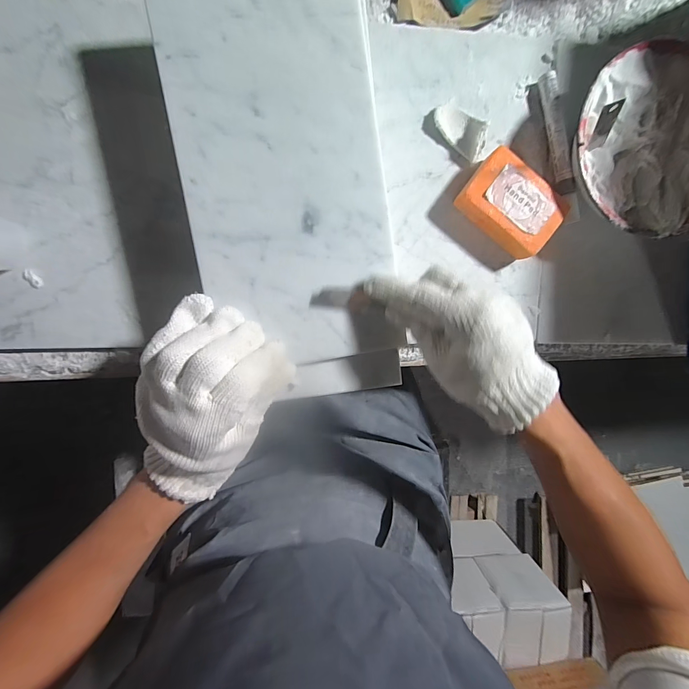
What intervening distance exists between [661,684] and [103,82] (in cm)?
59.9

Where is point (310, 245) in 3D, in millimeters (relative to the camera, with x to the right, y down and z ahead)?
(-26, -77, 257)

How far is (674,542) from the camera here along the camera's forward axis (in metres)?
1.171

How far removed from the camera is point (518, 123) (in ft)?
1.106

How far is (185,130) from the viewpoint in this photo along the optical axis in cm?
24.1

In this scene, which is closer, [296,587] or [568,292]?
[296,587]

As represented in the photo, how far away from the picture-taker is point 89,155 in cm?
29.9

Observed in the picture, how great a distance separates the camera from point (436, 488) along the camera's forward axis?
418mm

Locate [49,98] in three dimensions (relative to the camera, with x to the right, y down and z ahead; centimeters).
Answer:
(-26.0, -21.6, 29.2)

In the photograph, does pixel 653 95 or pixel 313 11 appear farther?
pixel 653 95

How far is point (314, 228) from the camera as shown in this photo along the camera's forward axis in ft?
0.841

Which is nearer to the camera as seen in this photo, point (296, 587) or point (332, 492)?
point (296, 587)

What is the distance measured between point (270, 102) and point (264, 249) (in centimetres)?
10.7

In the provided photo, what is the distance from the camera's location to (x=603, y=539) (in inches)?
9.60

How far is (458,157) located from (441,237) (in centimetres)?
8.2

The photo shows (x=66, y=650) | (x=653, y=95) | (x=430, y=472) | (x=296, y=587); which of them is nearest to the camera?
(x=296, y=587)

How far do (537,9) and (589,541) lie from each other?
0.504 metres

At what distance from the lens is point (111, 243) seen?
12.09 inches

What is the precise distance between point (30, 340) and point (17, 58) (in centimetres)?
24.6

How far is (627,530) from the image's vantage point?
0.783ft

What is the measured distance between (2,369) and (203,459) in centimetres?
25.6

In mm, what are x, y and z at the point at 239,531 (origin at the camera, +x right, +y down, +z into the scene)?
(-97, 173, 306)

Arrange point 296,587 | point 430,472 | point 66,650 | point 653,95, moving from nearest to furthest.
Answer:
point 296,587, point 66,650, point 653,95, point 430,472
